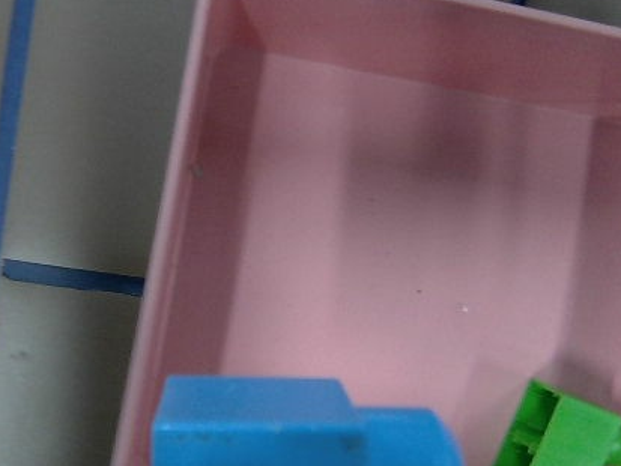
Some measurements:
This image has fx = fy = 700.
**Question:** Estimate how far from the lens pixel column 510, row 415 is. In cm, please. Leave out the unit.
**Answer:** 38.9

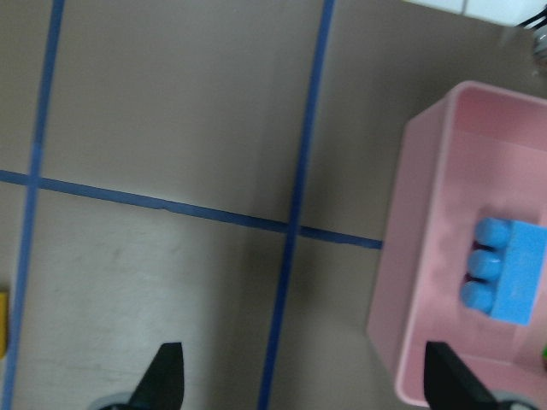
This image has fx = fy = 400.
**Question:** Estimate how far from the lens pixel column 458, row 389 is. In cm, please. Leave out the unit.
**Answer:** 12.1

